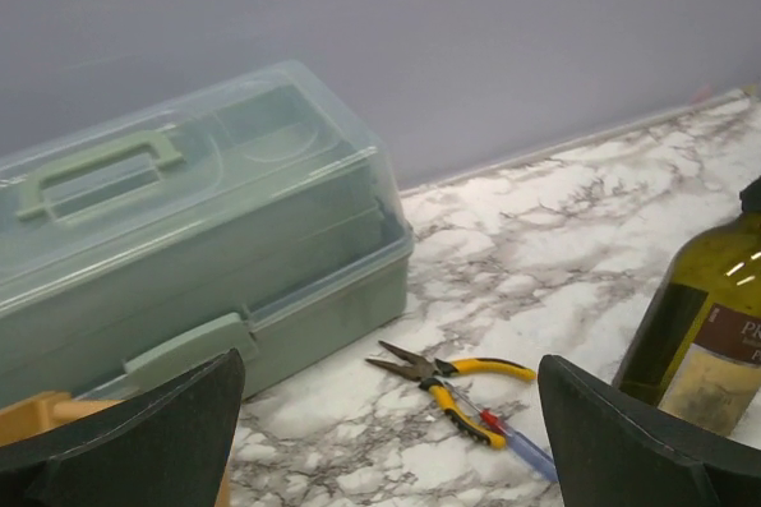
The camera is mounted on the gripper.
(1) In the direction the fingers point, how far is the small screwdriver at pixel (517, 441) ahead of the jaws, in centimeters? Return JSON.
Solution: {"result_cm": 10.8}
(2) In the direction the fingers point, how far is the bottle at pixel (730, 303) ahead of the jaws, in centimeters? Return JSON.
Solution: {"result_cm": 9.1}
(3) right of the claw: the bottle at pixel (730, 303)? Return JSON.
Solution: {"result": true}
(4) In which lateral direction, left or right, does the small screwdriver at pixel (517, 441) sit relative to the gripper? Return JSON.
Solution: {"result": "right"}
